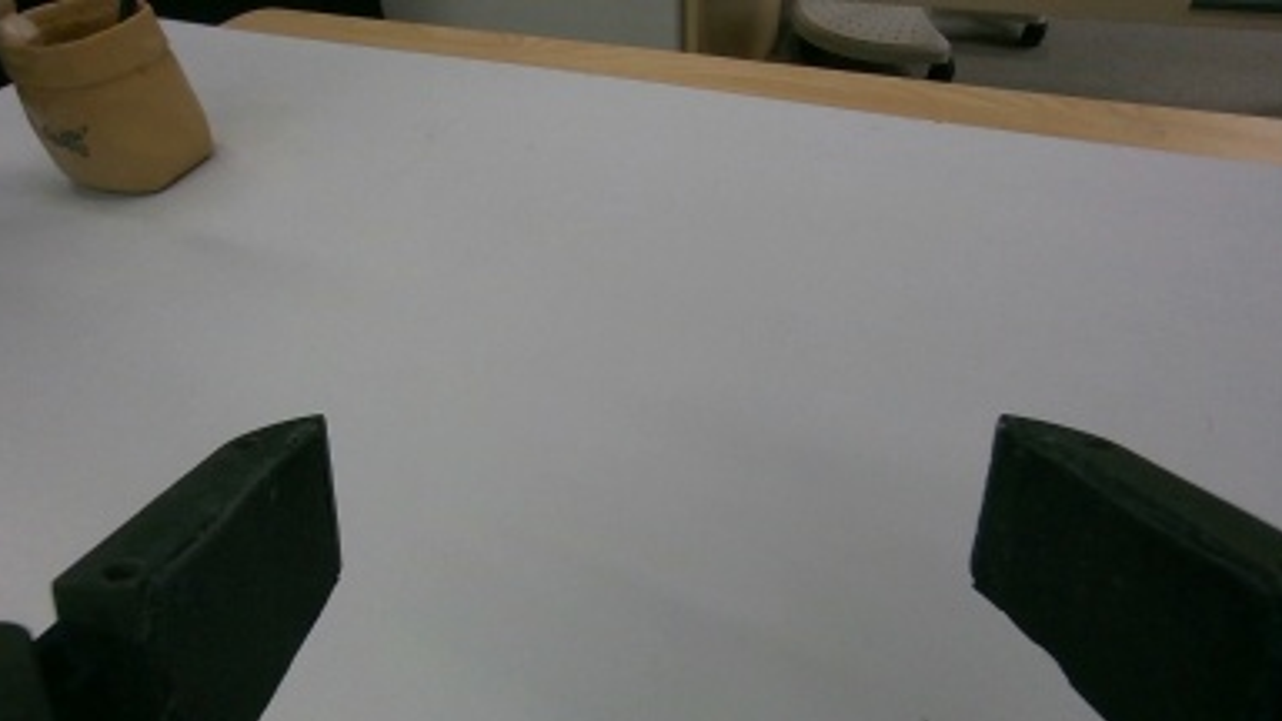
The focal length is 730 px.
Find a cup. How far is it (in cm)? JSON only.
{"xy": [111, 108], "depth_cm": 35.0}
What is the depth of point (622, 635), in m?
0.188
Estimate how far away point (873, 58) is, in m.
1.663
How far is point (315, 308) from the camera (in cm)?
29.8
